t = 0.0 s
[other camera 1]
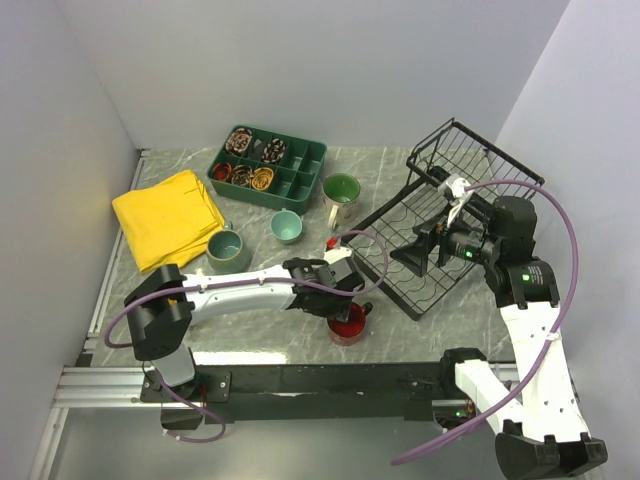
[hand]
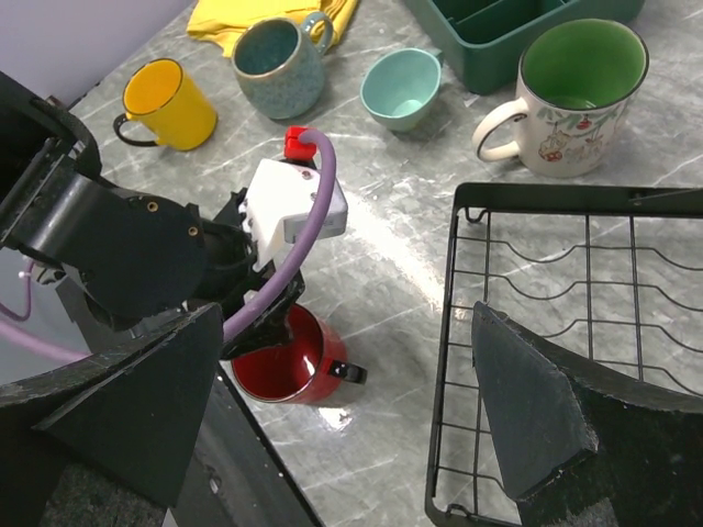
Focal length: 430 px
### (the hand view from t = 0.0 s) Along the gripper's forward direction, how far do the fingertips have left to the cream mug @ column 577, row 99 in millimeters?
338 mm

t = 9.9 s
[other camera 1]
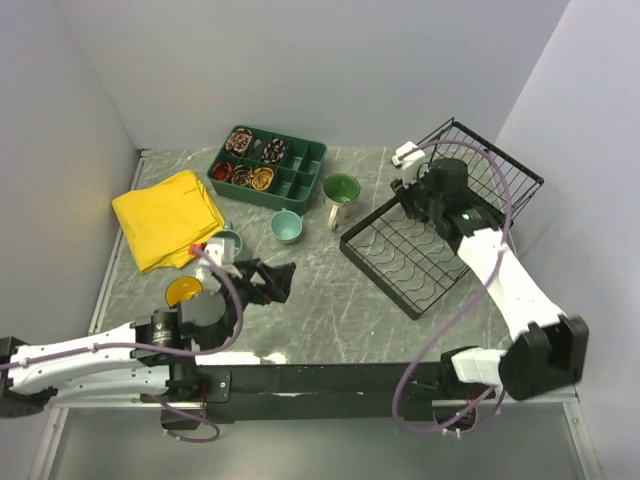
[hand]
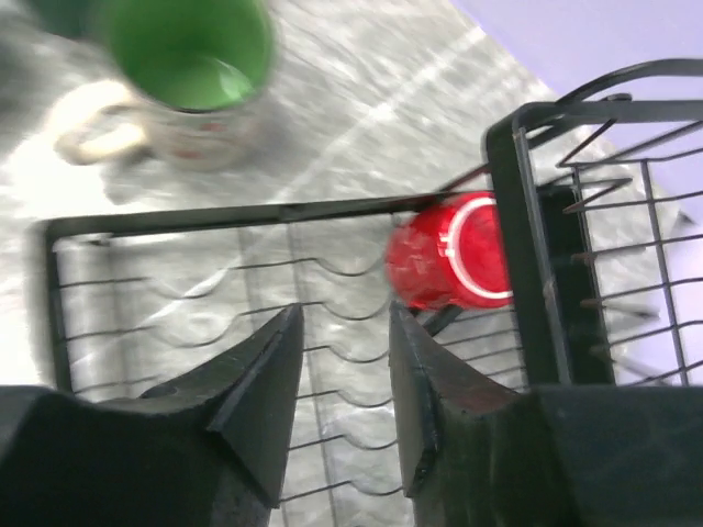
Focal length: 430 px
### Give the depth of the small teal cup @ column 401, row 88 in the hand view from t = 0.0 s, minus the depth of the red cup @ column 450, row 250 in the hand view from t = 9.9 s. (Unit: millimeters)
233 mm

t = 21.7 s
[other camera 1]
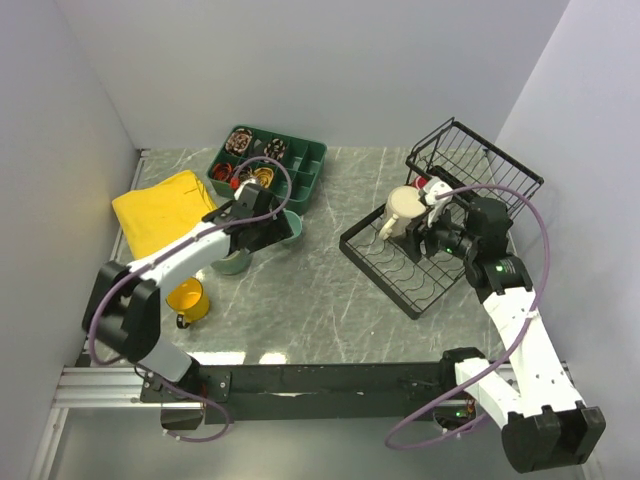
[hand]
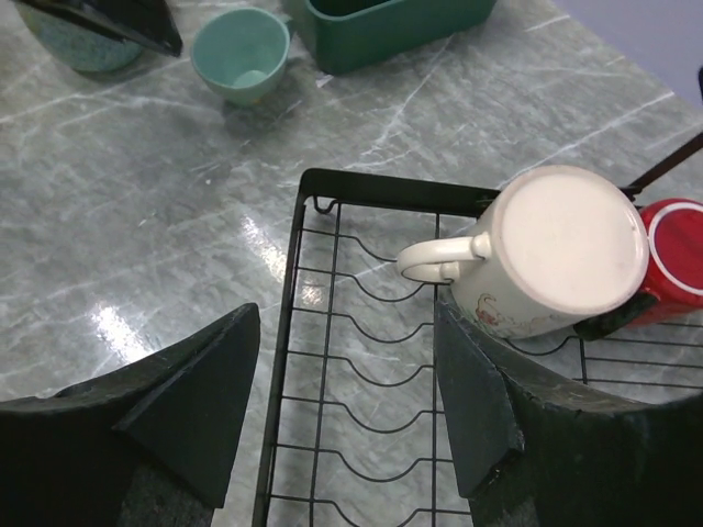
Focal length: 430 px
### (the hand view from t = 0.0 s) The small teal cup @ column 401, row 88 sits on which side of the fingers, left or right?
right

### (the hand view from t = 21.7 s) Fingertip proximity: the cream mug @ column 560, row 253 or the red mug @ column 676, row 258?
the cream mug

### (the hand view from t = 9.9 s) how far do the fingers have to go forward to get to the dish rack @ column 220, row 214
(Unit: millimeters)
126 mm

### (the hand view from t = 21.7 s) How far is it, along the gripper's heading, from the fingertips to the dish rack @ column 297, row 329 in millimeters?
114 mm

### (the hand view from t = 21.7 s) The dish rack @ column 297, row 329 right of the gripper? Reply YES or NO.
NO

